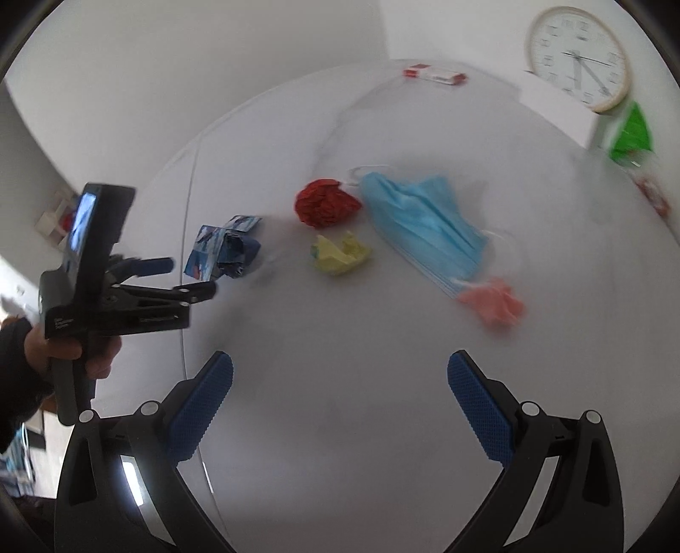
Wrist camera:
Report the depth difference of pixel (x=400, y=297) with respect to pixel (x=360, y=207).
-4.6 cm

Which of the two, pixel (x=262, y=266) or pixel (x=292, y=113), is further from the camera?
Pixel (x=292, y=113)

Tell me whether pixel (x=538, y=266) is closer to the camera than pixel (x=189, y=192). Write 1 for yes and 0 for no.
1

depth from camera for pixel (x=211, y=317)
24.9 cm

